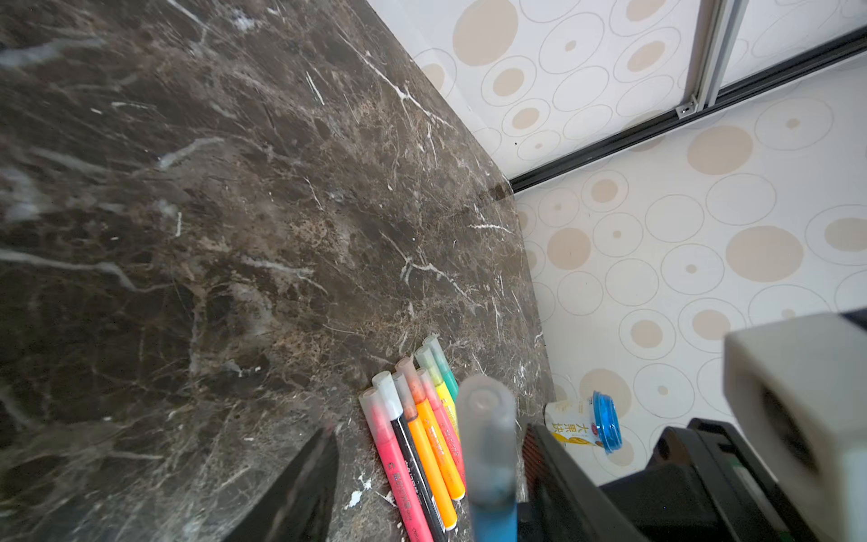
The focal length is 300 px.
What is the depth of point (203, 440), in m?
0.139
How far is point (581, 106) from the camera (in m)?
0.654
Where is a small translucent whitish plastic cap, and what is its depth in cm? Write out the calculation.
Location: (384, 385)
Edge pixels: (379, 373), (395, 418)
Span in the image = √((395 - 379)² + (418 - 373)²) = 48 px
Physical span ≈ 3.5 cm
Distance = focal length · physical span / span in the image = 300 · 3.5 / 48 = 21.9 cm
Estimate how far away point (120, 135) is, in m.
0.140
